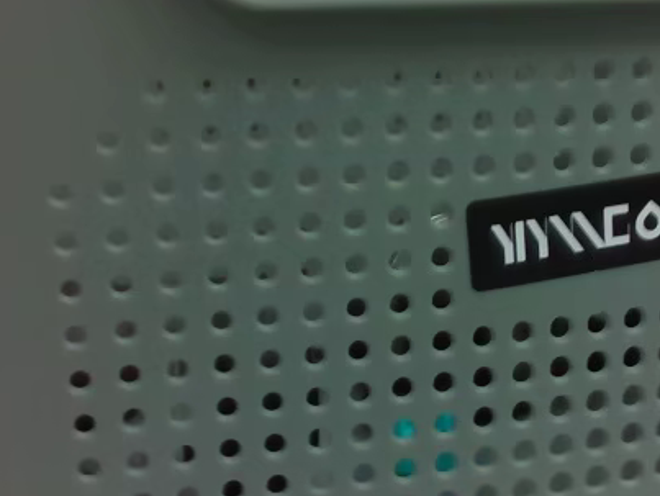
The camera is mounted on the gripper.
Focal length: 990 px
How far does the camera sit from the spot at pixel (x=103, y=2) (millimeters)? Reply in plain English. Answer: Relative to the camera, the spot at pixel (x=103, y=2) sits at a depth of 198mm.
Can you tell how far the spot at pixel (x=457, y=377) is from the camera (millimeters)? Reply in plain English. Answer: The spot at pixel (x=457, y=377) lies at roughly 238mm from the camera.
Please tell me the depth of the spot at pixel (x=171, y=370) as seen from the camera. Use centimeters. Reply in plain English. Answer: The distance between the lens and the spot at pixel (x=171, y=370) is 22.1cm.
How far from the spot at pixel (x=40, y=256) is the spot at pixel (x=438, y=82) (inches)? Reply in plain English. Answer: Measured point to point, the spot at pixel (x=438, y=82) and the spot at pixel (x=40, y=256) are 3.6in apart.
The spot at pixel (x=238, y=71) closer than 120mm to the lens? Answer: no
